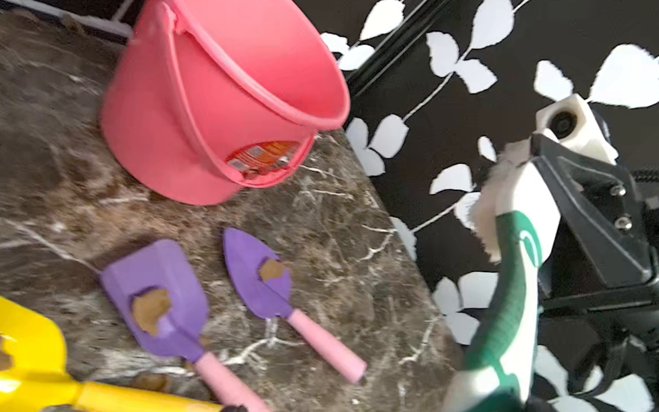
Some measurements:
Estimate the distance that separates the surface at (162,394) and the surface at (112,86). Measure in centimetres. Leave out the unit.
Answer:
26.5
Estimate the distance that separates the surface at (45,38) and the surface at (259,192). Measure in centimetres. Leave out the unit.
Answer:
25.9
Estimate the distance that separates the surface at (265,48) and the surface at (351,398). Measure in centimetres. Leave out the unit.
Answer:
40.2
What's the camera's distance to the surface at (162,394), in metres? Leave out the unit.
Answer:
0.294
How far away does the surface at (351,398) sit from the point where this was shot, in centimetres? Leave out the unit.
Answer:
44.9
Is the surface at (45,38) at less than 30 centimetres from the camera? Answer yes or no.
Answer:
no
